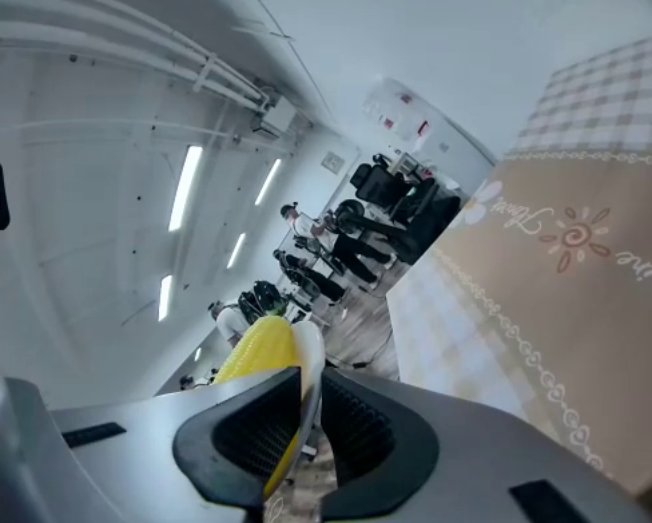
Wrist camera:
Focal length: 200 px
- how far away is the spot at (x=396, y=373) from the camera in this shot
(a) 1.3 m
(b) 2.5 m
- a
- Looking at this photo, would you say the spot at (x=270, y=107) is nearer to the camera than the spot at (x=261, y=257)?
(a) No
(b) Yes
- b
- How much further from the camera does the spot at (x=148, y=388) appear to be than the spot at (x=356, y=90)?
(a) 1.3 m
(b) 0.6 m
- a
